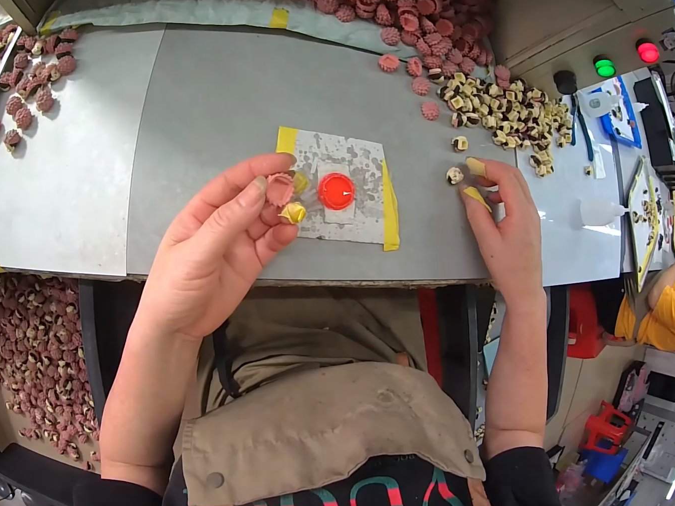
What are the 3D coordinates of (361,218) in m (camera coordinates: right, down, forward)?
(0.021, -0.029, 0.259)

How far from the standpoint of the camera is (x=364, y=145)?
25.8cm

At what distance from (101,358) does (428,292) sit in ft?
2.014

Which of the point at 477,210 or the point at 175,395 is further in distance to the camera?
the point at 477,210

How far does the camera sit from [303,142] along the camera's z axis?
241mm

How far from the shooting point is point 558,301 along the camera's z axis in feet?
2.247

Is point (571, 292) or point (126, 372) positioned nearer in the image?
point (126, 372)

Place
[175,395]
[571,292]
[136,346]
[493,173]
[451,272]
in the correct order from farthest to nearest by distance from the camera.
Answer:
[571,292], [451,272], [493,173], [175,395], [136,346]

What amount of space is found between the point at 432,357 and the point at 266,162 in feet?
2.126

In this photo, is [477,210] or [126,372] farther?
[477,210]

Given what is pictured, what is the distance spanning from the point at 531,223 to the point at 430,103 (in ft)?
0.496

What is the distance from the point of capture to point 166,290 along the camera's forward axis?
0.165 m

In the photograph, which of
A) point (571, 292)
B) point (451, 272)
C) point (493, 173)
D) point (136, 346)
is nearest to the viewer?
point (136, 346)

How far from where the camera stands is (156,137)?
20.7 centimetres

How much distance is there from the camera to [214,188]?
18.1 cm

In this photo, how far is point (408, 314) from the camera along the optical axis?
1.423 ft

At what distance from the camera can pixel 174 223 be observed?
17.9cm

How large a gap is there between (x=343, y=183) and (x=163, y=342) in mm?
184

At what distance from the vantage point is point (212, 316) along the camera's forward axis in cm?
20.0

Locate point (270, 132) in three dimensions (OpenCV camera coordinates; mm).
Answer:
(-54, -100, 235)

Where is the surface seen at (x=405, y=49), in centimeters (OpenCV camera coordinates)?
(7.3, -20.7, 26.0)

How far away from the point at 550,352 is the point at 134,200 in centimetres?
100.5

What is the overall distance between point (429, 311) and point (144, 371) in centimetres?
59.4
